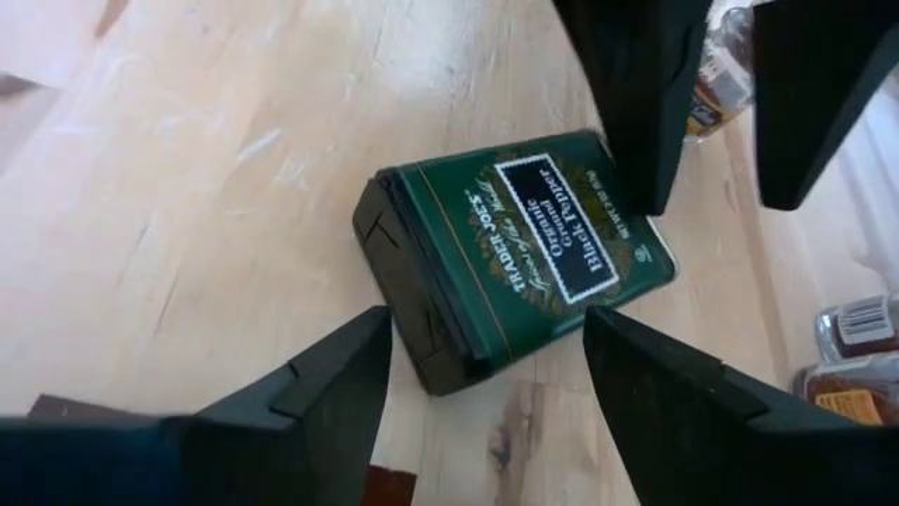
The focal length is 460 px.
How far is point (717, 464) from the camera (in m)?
0.06
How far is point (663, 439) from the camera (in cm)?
7.5
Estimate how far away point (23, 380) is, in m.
0.09
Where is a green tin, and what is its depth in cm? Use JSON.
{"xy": [503, 239], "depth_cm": 11.4}
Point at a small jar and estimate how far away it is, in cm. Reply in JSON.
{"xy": [857, 325], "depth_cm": 19.7}
